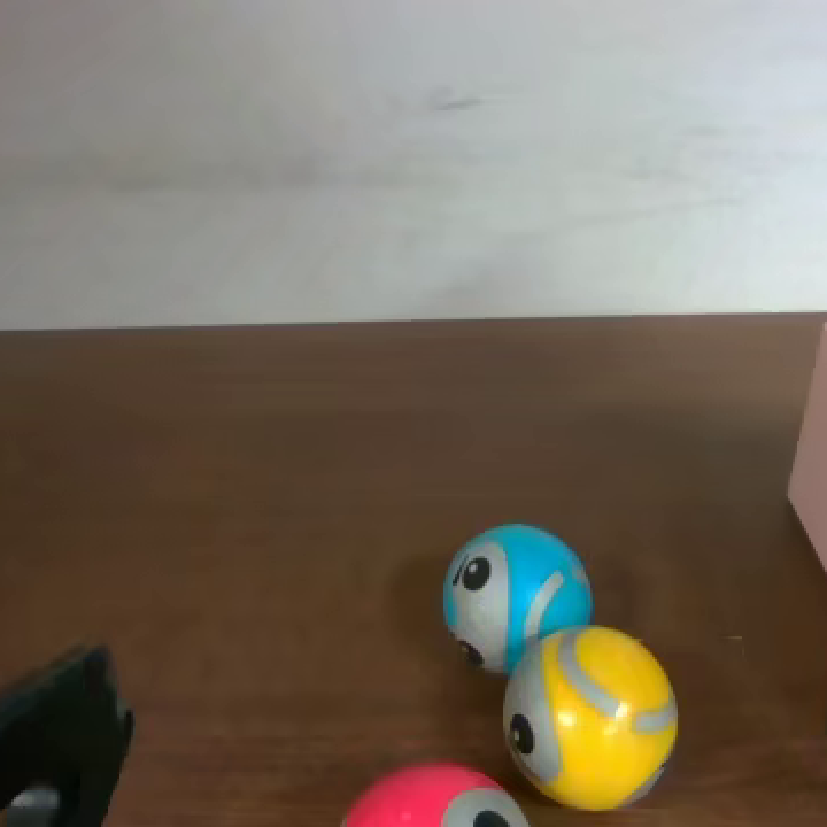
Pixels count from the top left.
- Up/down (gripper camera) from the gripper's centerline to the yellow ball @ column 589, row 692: down
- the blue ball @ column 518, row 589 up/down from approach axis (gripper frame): 107 millimetres down
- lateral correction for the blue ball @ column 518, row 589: 12 millimetres to the right
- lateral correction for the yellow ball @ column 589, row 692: right
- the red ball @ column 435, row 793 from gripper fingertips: 129 millimetres
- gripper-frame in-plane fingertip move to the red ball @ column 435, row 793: 14 millimetres to the left and 110 millimetres down
